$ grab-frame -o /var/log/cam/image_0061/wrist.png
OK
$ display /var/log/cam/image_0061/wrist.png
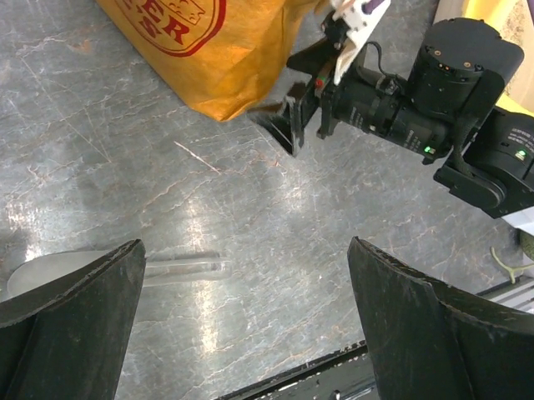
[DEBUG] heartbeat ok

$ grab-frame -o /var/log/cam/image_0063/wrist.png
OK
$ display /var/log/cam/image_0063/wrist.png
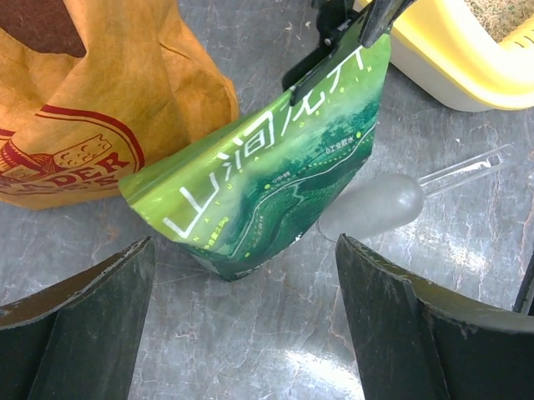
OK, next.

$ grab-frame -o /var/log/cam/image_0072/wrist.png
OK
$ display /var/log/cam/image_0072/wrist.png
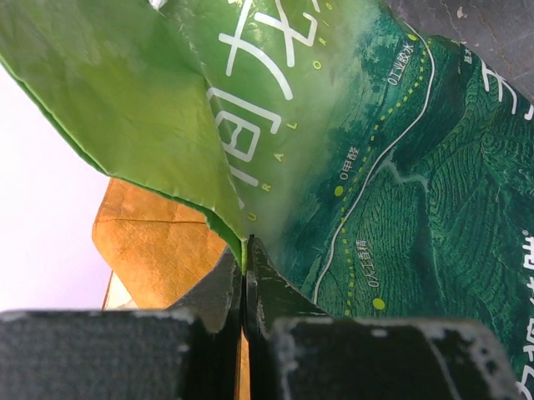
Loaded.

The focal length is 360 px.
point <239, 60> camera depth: 5.7 inches.
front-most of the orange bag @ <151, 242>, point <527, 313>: Point <527, 313>.
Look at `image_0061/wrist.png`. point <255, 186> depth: 18.6 inches.
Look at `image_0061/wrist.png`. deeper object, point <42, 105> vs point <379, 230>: Point <379, 230>.
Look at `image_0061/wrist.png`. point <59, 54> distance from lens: 13.8 inches.
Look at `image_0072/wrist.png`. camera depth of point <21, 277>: 17.4 inches.
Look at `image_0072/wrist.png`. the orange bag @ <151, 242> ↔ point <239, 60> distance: 6.7 inches.
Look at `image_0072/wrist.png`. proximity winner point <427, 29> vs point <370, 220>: Point <370, 220>.
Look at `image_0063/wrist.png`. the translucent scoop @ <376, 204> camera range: 15.8 inches.
